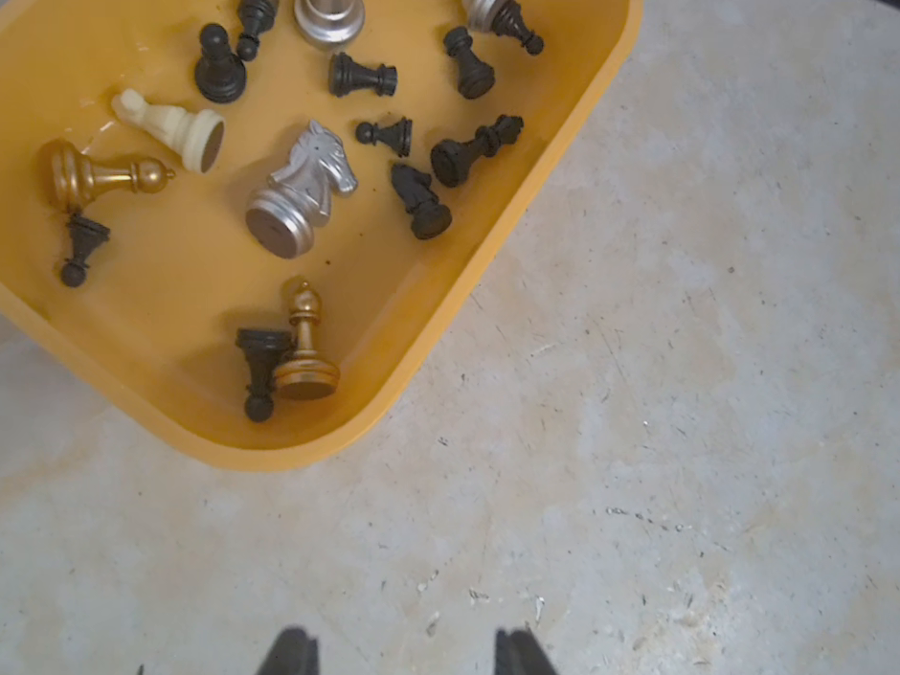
Q: How far should the jaws open to grab the silver knight, in meters? Answer in JSON.
A: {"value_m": 0.026}
Q: Please report the distance between the lens and the silver knight. [meters] Answer in JSON.
A: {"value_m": 0.249}
Q: How long is the silver knight in actual size, in meters? Answer in JSON.
A: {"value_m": 0.052}
